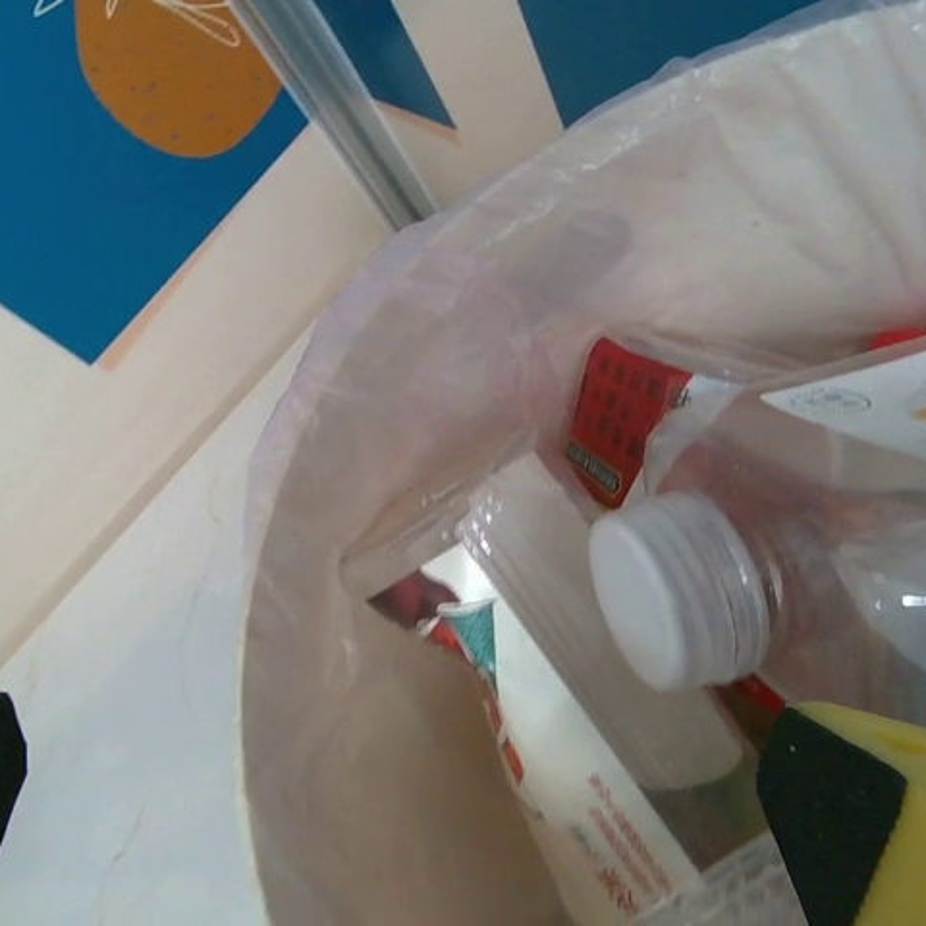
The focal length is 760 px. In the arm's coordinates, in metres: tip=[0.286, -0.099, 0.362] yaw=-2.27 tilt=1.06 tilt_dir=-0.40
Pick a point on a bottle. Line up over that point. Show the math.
Bottle: pixel (811, 548)
Going straight down, the gripper lands at: (586, 803)
Offset right in the image ~ 0.056 m
Offset up in the image ~ 0.048 m
Image right, in the arm's axes = (cos(yaw), sin(yaw)) = (cos(-2.27), sin(-2.27)) = (-0.644, -0.765)
Image up, in the arm's axes = (-sin(yaw), cos(yaw)) = (0.765, -0.644)
Move = offset right * image right + offset up * image up = 0.056 * (-0.644, -0.765) + 0.048 * (0.765, -0.644) = (0.001, -0.074) m
Goal = tip + move = (0.286, -0.099) + (0.001, -0.074) = (0.287, -0.173) m
Distance to move = sqrt(0.001**2 + (-0.074)**2) = 0.074 m
Lined up already (within 0.02 m)? 0.074 >= 0.02, so no
